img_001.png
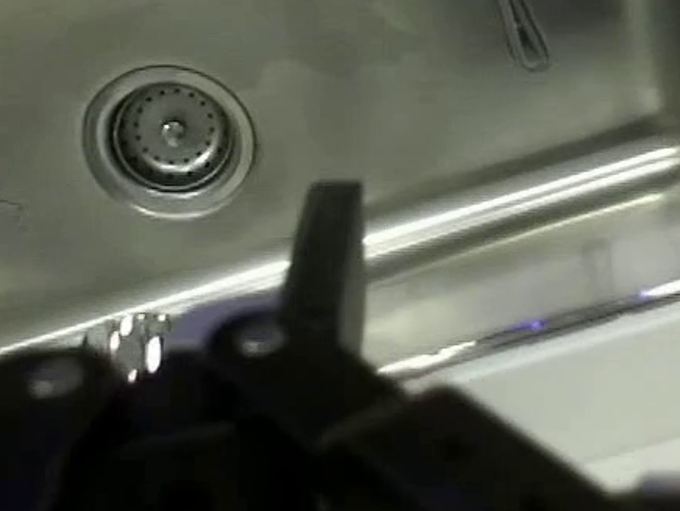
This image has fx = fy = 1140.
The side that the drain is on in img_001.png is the left.
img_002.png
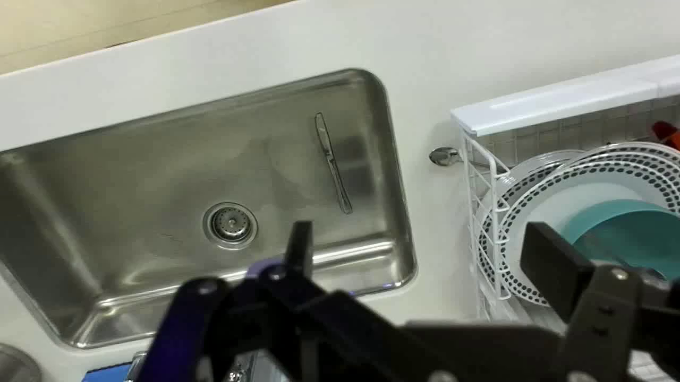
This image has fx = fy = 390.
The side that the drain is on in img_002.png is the left.
